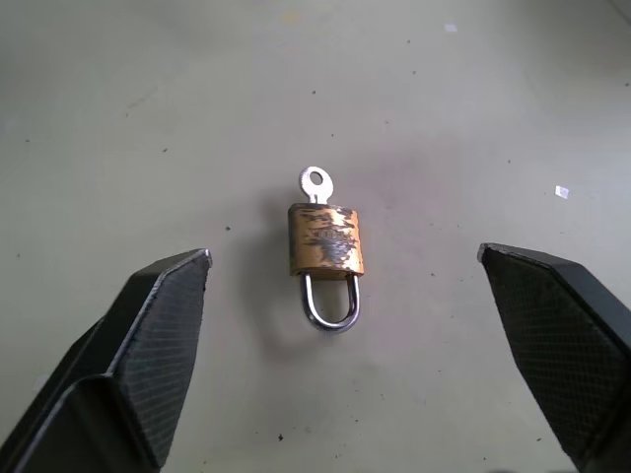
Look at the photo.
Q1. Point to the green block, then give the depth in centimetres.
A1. can't see any green block

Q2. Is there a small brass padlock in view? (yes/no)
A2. yes

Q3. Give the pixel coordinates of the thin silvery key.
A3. (315,183)

